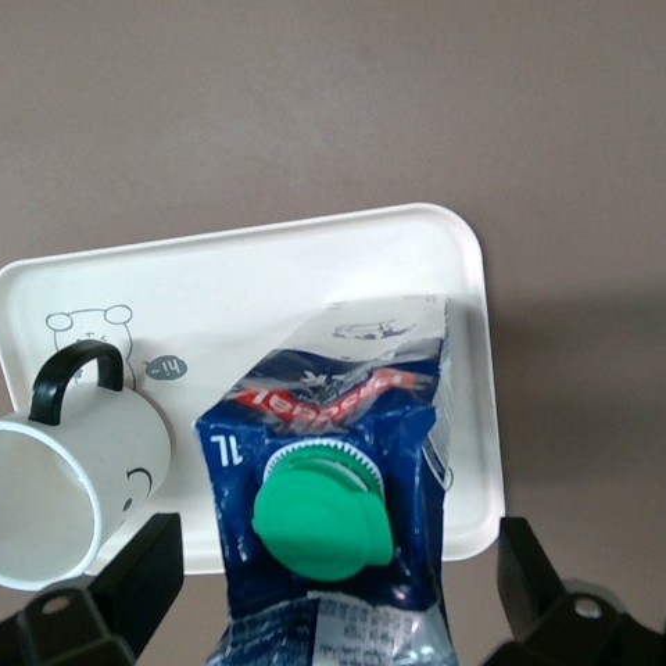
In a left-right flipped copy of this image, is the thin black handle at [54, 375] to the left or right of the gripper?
right
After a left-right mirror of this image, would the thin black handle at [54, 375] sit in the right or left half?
right
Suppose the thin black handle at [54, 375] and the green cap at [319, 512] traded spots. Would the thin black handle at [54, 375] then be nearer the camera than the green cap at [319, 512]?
yes
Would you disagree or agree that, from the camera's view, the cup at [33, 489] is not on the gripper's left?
disagree
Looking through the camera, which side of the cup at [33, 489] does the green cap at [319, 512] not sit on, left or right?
left
